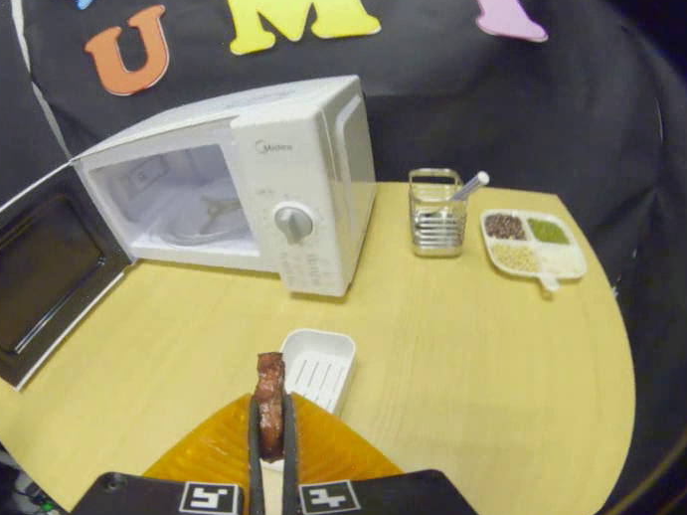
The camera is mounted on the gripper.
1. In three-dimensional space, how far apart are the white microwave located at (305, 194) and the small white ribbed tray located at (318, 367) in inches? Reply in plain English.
I'd say 7.7 inches.
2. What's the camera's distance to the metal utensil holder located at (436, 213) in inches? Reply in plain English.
Roughly 19.1 inches.
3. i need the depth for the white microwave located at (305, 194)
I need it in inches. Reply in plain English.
Roughly 11.6 inches from the viewpoint.
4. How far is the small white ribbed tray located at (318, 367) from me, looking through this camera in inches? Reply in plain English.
Looks like 12.1 inches.
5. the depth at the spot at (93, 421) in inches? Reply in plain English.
Depth: 10.1 inches.
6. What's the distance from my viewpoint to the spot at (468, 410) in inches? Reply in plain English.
Roughly 10.6 inches from the viewpoint.
